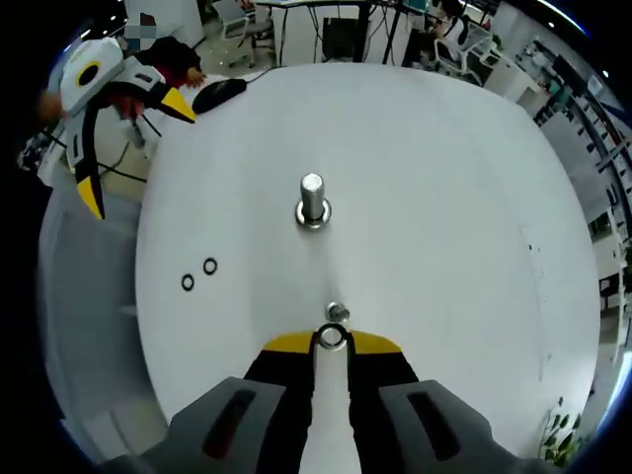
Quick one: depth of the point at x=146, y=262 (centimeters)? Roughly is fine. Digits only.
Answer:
20
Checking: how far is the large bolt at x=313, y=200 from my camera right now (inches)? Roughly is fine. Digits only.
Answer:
7
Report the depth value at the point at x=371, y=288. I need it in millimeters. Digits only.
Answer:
200
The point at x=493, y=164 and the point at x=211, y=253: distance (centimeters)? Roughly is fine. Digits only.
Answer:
46
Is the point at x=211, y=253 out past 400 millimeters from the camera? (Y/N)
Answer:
N
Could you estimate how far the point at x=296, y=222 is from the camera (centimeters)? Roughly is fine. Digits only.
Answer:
22
